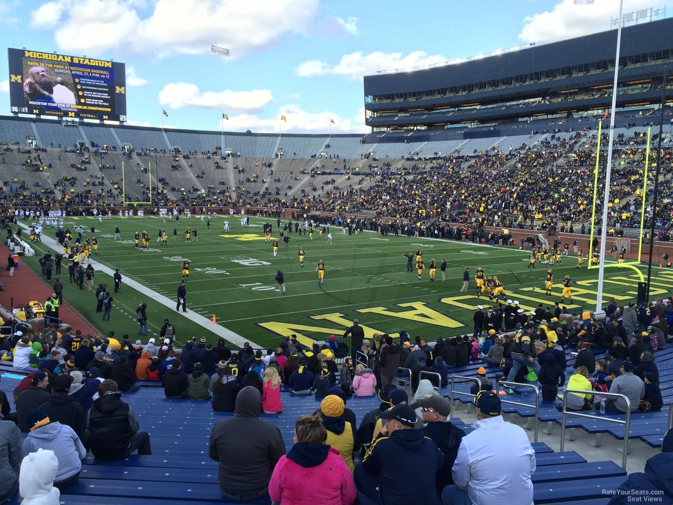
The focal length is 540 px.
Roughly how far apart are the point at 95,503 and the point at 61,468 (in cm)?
53

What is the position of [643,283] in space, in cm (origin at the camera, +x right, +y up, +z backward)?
(1094, -111, -1919)

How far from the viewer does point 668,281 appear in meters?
27.5

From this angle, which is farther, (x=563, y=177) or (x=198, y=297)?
(x=563, y=177)

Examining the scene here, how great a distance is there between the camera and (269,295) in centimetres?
2369

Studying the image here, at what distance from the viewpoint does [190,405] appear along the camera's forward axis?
907 centimetres

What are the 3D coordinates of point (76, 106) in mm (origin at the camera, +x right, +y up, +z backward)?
(-35695, 20080, -74125)

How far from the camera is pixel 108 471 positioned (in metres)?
5.36

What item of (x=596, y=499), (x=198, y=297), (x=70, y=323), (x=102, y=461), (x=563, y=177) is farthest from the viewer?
(x=563, y=177)

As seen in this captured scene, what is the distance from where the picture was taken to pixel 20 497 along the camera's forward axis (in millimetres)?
4641

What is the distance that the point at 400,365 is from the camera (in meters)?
11.5

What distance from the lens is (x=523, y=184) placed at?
5372cm

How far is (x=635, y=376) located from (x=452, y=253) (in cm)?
2964

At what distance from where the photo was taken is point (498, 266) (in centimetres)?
3175

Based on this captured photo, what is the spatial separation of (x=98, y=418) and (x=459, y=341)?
9558mm

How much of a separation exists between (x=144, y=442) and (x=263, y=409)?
8.42 feet

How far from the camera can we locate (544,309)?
21.1m

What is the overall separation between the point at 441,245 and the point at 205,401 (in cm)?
3384

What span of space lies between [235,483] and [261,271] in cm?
2505

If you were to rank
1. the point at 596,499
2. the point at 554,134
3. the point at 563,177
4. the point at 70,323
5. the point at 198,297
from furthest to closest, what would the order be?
the point at 554,134 → the point at 563,177 → the point at 198,297 → the point at 70,323 → the point at 596,499

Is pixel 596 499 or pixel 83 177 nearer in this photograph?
pixel 596 499

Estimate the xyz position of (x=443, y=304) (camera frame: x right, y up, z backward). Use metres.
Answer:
(4.46, -2.18, -22.47)

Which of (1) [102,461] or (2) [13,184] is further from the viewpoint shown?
(2) [13,184]
